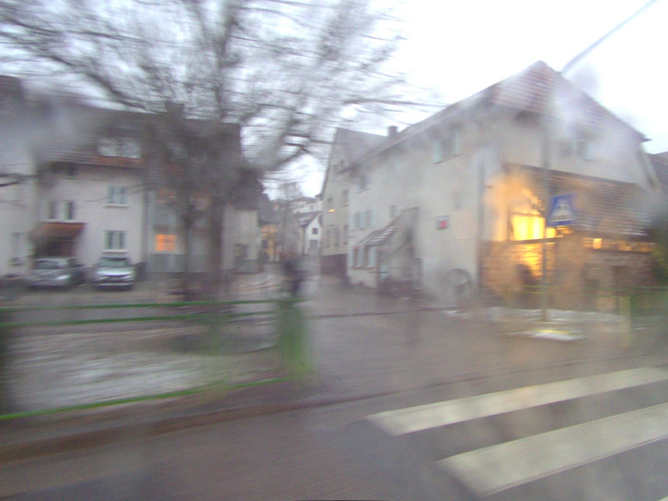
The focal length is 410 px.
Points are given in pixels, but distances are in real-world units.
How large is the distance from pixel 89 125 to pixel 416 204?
16020 mm

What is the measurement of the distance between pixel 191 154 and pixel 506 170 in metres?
13.4

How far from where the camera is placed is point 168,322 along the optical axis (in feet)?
28.6

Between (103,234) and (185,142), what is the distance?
22250 mm

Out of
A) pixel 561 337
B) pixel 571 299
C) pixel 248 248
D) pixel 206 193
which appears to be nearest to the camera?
pixel 206 193

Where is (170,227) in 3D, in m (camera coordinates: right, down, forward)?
(-9.83, -1.34, 24.98)

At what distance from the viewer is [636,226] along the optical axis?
15035mm

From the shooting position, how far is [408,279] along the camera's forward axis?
59.4ft

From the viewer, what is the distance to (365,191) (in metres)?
25.3

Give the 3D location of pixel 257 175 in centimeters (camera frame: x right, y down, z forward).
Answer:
(-138, -129, 747)

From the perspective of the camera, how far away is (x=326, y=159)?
9623 millimetres

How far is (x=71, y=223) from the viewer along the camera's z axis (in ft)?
80.1

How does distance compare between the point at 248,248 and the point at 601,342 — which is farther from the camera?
the point at 248,248

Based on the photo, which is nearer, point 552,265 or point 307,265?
point 307,265

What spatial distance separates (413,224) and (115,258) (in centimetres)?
1639

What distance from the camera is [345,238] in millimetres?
33388

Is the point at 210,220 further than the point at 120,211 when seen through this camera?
No

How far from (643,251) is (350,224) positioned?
15.9m

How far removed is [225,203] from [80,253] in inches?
876

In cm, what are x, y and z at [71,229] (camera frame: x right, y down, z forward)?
(-1560, -119, 2484)

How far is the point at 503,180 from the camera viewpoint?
52.9 feet

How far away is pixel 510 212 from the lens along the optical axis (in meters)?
16.4

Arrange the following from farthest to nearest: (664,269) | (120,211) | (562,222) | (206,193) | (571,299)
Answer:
(120,211)
(664,269)
(571,299)
(562,222)
(206,193)
